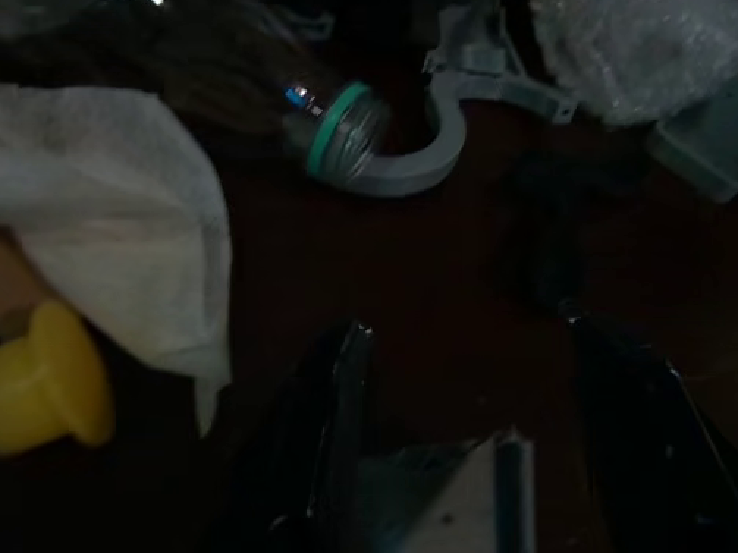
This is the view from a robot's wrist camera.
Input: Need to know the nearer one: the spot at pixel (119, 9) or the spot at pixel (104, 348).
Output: spot at pixel (104, 348)
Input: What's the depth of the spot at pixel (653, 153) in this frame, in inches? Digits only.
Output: 10.1
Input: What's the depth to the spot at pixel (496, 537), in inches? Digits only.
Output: 4.7
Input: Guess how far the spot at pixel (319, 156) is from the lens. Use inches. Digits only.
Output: 6.4
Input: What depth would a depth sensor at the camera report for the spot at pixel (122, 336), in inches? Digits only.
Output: 5.3
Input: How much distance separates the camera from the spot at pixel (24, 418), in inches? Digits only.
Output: 4.7
